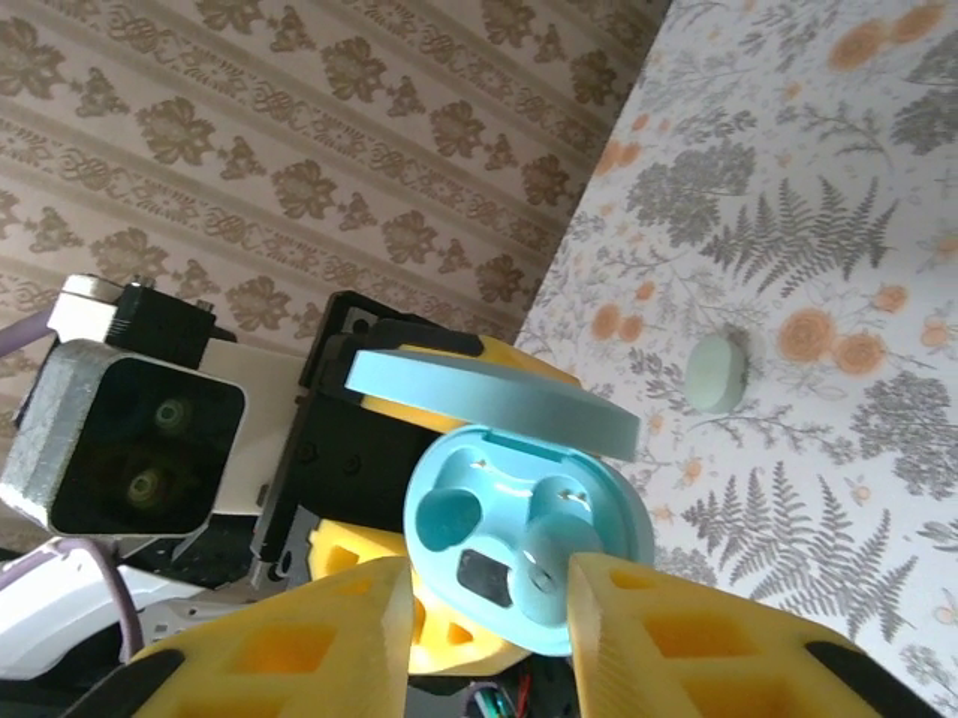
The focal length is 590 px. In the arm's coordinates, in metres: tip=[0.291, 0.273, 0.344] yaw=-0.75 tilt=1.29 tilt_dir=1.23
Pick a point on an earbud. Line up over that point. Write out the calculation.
Earbud: at (542, 561)
Spot straight below the gripper: right of the picture
Gap right in the picture ≈ -0.005 m
Gap up in the picture ≈ 0.007 m
Picture right, in the arm's axes = (cos(yaw), sin(yaw)) = (cos(-0.75), sin(-0.75)) = (0.732, -0.682)
Picture up, in the arm's axes = (-sin(yaw), cos(yaw)) = (0.682, 0.732)
Move = gap right · picture right + gap up · picture up = -0.005 · (0.732, -0.682) + 0.007 · (0.682, 0.732) = (0.001, 0.009) m
New position = tip + move = (0.291, 0.273) + (0.001, 0.009) = (0.292, 0.282) m
Length of the move = √(0.001² + 0.009²) = 0.009 m
Lined up before moving (within 0.02 m)? 0.009 < 0.02, so yes
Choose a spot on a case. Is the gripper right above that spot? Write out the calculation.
Case: at (524, 516)
Spot straight below the gripper: right of the picture
Gap right in the picture ≈ -0.008 m
Gap up in the picture ≈ 0.017 m
Picture right, in the arm's axes = (cos(yaw), sin(yaw)) = (cos(-0.75), sin(-0.75)) = (0.732, -0.682)
Picture up, in the arm's axes = (-sin(yaw), cos(yaw)) = (0.682, 0.732)
Move = gap right · picture right + gap up · picture up = -0.008 · (0.732, -0.682) + 0.017 · (0.682, 0.732) = (0.006, 0.018) m
New position = tip + move = (0.291, 0.273) + (0.006, 0.018) = (0.297, 0.291) m
Length of the move = √(0.006² + 0.018²) = 0.019 m
Lined up (within 0.02 m)? 0.019 < 0.02, so yes
